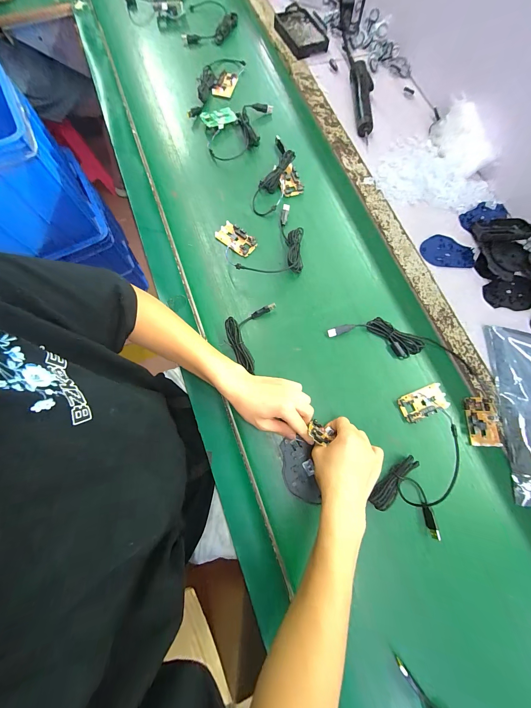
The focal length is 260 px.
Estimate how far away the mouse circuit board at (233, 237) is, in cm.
51.0
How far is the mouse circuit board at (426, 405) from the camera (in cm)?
43.8
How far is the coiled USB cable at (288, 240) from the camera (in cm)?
49.3
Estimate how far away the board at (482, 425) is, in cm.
43.4
